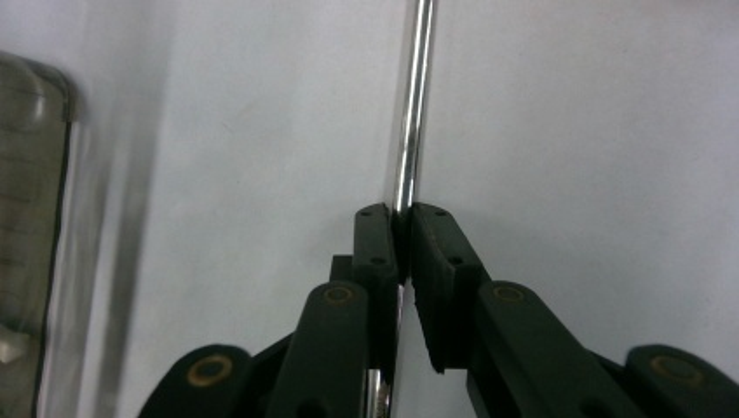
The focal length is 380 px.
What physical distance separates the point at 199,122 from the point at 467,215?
0.269ft

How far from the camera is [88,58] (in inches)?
4.31

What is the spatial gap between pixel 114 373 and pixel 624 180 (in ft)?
0.541

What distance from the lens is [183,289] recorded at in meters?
0.116

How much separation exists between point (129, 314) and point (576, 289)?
13.5 cm

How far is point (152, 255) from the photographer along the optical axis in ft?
0.378

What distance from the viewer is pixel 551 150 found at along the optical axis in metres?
0.104

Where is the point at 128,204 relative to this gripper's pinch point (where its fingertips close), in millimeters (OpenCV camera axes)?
(-83, -9, 0)

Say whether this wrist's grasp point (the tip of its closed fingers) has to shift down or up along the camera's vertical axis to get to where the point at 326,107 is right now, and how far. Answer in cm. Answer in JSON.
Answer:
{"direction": "up", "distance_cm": 3.6}

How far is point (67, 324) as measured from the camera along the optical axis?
0.119 meters

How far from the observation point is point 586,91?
102 millimetres

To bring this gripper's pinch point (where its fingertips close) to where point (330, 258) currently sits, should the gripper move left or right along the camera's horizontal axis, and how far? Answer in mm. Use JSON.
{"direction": "left", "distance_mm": 21}

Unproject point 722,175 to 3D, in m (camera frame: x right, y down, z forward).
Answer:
(0.096, -0.009, 0.102)

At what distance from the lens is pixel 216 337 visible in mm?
117

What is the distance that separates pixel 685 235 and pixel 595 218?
0.083ft

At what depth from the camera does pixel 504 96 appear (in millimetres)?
103

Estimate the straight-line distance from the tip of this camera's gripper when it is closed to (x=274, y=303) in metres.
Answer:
0.044

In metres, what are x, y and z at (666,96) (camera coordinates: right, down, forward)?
(0.080, -0.030, 0.100)

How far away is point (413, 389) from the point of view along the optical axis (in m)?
0.114

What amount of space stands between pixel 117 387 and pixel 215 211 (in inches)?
2.65

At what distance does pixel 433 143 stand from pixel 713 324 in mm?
94

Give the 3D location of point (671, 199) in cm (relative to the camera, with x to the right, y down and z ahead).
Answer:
(8.3, -0.3, 10.3)
